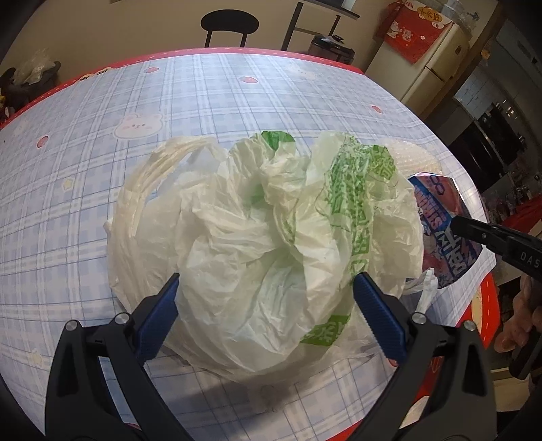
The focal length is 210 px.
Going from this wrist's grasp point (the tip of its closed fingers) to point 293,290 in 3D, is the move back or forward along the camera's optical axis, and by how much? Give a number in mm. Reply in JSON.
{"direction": "back", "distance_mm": 39}

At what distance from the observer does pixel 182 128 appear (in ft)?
0.664

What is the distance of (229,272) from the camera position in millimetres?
94

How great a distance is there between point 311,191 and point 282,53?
1.501 ft

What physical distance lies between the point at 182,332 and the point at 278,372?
0.064 metres

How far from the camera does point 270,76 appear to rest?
30.0 centimetres

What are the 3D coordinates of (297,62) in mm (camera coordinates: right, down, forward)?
(59, -344, 367)

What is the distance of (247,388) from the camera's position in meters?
0.113

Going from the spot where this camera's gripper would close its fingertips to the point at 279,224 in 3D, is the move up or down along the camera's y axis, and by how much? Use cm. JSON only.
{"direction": "up", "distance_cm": 3.2}

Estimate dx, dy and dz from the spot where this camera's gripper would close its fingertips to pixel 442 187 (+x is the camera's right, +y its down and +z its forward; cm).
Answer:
(16.3, -6.3, 1.6)

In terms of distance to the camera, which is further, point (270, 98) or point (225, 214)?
point (270, 98)

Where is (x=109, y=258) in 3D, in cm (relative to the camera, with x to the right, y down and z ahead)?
(-10.2, 2.5, 10.1)

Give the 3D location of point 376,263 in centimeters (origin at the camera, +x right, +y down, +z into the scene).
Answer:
(6.7, 2.9, 12.0)

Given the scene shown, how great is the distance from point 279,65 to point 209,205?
375mm

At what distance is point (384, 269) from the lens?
12.2cm

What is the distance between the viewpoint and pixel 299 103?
0.276m

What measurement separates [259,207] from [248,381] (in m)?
0.116

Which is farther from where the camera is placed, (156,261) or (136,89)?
(136,89)

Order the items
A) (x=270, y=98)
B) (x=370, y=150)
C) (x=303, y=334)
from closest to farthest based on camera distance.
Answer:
(x=303, y=334)
(x=370, y=150)
(x=270, y=98)

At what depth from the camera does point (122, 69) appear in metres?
0.241

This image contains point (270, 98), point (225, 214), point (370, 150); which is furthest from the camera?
point (270, 98)

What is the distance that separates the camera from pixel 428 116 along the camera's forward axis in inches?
54.57

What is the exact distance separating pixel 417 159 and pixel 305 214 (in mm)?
210

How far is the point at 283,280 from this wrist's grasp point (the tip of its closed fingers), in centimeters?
3.5

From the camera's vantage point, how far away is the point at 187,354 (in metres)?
0.106

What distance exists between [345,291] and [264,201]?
6.4 cm

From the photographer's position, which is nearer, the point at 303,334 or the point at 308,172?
the point at 303,334
